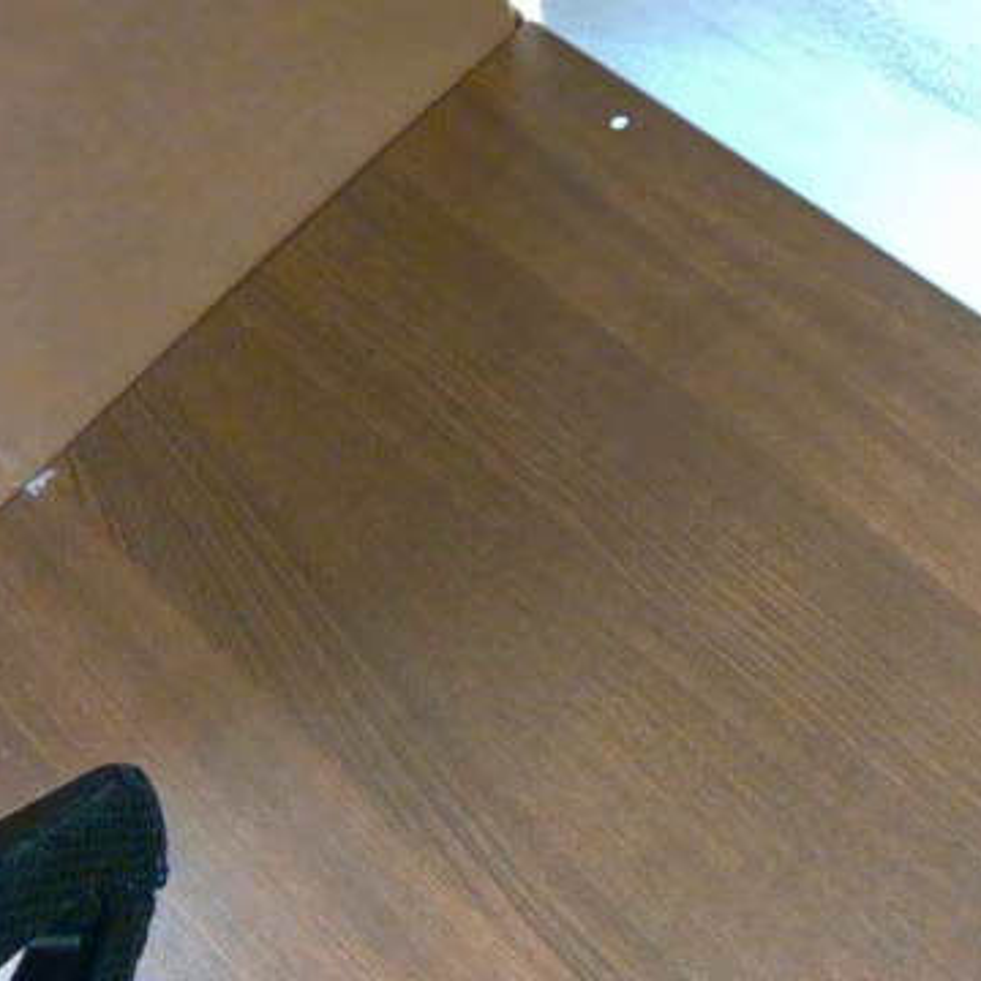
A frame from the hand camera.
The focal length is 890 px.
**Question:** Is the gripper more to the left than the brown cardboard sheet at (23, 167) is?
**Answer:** nope

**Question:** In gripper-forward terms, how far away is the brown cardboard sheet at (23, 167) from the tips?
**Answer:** 34.5cm

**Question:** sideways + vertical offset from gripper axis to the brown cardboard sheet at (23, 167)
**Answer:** left by 26.1cm and up by 3.1cm

